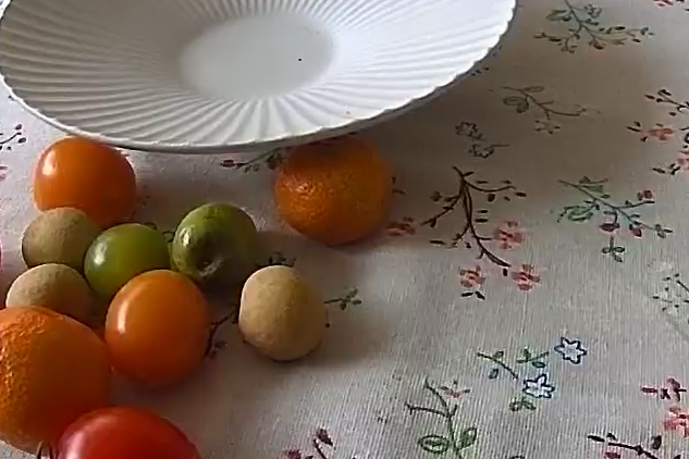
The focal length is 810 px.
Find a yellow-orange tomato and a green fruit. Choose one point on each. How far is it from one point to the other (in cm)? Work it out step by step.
Yellow-orange tomato: pixel (157, 319), depth: about 21.9 cm
Green fruit: pixel (217, 250), depth: about 23.4 cm
Gap across the image: about 2.4 cm
Depth gap = 23.4 - 21.9 = 1.5 cm
Total distance = sqrt(gap across the image^2 + depth gap^2) = sqrt(2.4^2 + 1.5^2) = 2.8 cm
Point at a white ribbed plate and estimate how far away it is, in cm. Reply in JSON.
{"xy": [247, 20], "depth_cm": 34.6}
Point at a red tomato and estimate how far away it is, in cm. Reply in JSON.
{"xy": [126, 456], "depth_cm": 18.4}
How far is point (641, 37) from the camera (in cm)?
34.9
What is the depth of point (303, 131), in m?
0.241
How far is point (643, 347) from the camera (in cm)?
23.4
